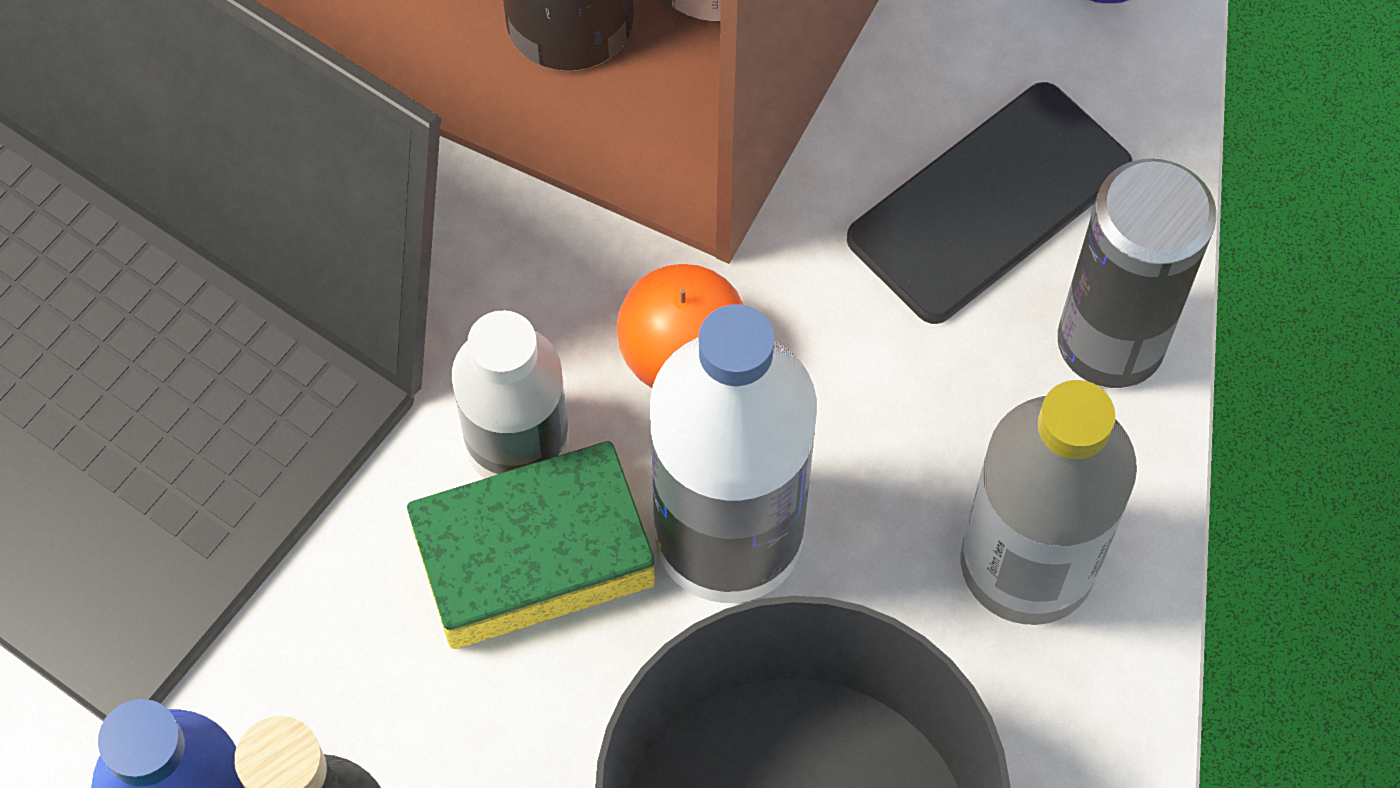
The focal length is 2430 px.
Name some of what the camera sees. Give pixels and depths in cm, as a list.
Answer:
- bottle [1048,504]: 101.5 cm
- sponge [531,544]: 110.5 cm

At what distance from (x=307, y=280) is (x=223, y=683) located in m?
0.192

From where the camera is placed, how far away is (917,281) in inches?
46.92

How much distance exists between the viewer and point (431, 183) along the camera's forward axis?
3.417 feet

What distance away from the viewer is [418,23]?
1.257 metres

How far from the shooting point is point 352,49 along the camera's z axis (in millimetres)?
1250

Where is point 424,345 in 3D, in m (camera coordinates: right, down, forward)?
(-0.129, -0.023, 1.138)

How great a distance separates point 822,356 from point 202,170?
1.013 feet

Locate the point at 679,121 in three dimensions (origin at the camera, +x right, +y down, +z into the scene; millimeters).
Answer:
(-10, -138, 1232)

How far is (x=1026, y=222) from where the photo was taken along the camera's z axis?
3.958ft

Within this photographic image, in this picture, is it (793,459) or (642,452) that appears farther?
(642,452)

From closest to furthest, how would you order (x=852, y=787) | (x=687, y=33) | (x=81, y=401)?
(x=852, y=787) < (x=81, y=401) < (x=687, y=33)

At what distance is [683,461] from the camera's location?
1002mm

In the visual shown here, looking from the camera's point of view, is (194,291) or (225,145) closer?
(225,145)

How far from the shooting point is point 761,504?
40.44 inches

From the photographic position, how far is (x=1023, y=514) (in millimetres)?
1023

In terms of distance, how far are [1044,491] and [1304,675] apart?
0.983 m

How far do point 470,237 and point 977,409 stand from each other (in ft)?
0.872
